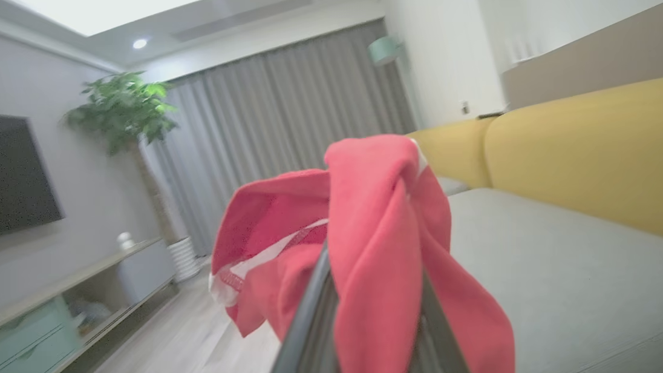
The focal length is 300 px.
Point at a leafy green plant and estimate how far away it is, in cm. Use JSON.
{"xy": [122, 114], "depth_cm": 245.3}
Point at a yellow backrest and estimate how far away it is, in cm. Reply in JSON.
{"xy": [630, 154], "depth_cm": 74.8}
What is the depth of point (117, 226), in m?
2.414
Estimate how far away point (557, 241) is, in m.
0.768
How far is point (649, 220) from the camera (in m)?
0.738
